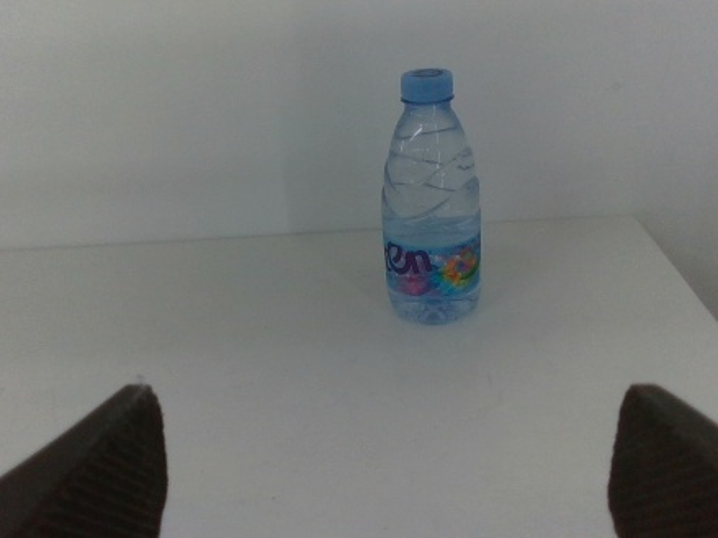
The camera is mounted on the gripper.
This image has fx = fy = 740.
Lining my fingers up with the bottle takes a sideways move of 4.4 centimetres to the right.
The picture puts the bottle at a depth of 46.3 centimetres.
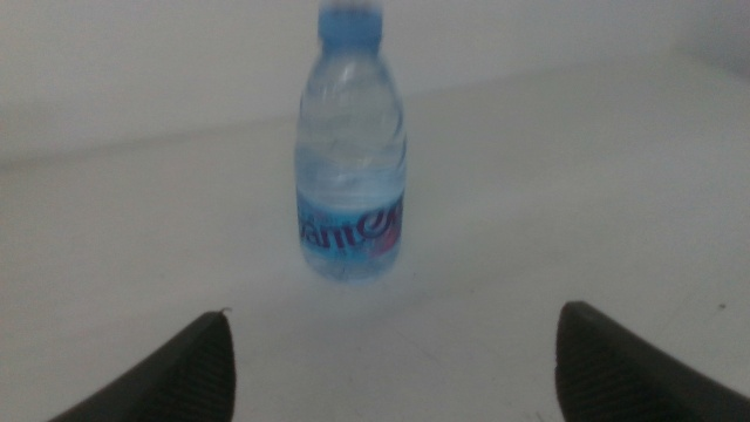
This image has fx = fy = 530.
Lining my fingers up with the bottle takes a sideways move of 2.3 centimetres to the left.
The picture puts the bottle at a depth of 29.5 centimetres.
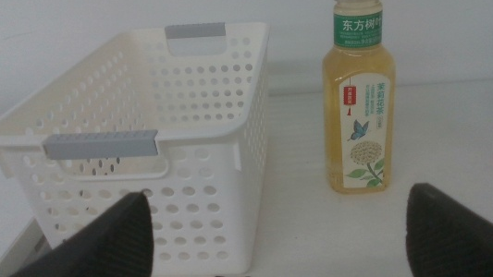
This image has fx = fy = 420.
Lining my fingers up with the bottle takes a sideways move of 7.2 centimetres to the right.
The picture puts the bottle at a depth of 35.0 centimetres.
